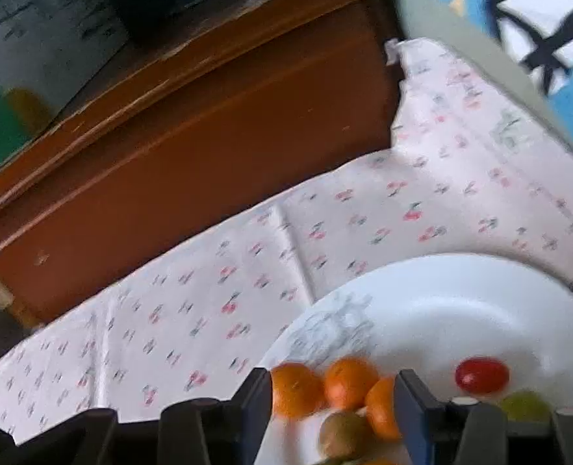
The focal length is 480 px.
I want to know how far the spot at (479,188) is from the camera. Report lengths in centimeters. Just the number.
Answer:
31.6
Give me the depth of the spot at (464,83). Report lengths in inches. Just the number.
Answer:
11.3
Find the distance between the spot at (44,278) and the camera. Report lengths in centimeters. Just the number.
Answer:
45.8
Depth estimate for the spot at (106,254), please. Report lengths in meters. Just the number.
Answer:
0.452
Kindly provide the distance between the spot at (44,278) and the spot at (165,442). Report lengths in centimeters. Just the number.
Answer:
44.5
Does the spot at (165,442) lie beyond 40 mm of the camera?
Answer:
yes
